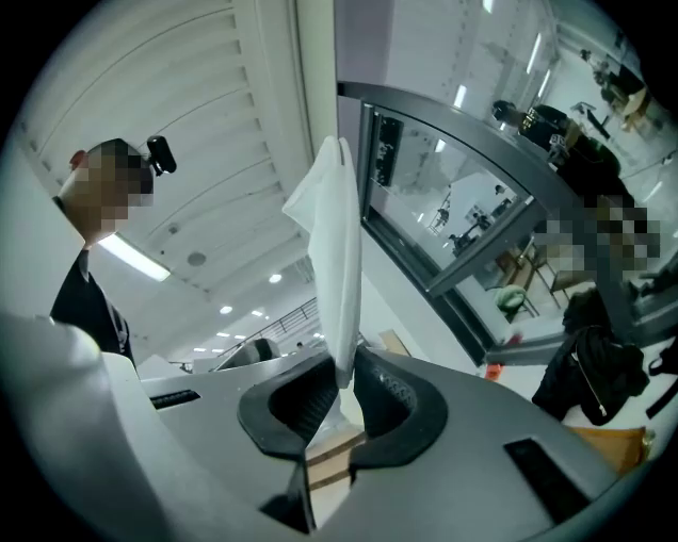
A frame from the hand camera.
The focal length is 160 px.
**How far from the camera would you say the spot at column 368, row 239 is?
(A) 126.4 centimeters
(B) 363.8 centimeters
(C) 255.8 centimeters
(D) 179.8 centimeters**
(A) 126.4 centimeters

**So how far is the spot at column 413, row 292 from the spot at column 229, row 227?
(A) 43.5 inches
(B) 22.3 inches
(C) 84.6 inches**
(C) 84.6 inches

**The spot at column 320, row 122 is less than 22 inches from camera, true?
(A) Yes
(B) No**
(B) No

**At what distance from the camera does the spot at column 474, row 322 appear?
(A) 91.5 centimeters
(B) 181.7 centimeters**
(A) 91.5 centimeters

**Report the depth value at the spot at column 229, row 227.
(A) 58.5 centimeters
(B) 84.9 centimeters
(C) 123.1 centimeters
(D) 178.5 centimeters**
(D) 178.5 centimeters

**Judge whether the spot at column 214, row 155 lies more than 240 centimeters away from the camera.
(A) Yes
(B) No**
(B) No

